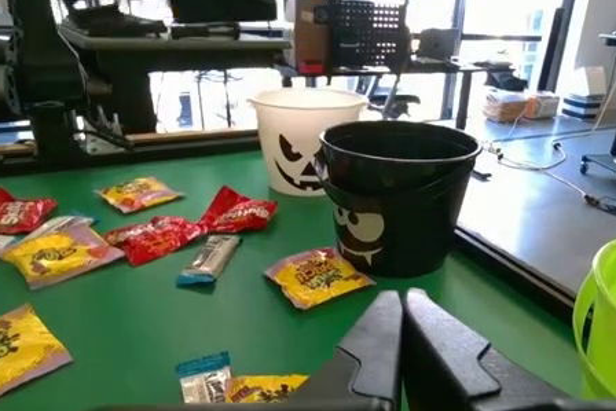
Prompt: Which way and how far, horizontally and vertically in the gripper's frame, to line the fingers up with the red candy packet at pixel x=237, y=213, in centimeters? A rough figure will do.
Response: Left 15 cm, then down 10 cm.

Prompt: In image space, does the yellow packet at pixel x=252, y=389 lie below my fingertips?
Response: Yes.

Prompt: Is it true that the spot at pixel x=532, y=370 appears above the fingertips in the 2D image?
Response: No.

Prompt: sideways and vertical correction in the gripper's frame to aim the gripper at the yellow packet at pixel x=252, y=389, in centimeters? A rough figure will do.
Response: Left 8 cm, then down 13 cm.

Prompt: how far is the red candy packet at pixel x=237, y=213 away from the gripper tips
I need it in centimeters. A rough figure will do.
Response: About 41 cm.

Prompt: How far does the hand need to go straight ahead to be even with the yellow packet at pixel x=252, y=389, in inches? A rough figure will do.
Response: About 5 in.

